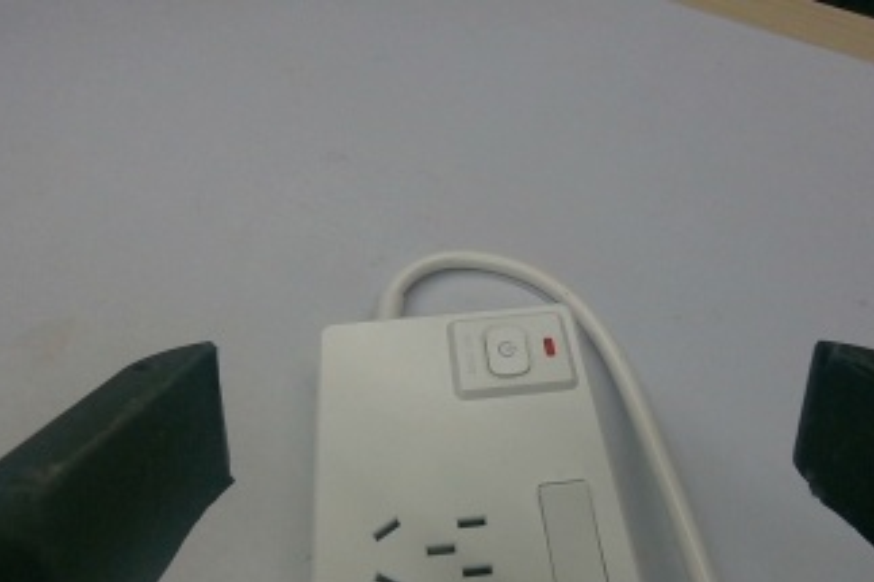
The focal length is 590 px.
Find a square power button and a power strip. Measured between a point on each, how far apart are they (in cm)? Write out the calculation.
Square power button: pixel (512, 358), depth ≈ 18.5 cm
Power strip: pixel (477, 556), depth ≈ 15.5 cm
Difference in the image plane ≈ 5.2 cm
Depth difference = 18.5 - 15.5 = 3.0 cm
Total distance = √(difference in the image plane² + depth difference²) = √(5.2² + 3.0²) = 6.0 cm
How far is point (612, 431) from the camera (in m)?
0.20
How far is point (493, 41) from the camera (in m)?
0.33
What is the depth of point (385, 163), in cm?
27.6
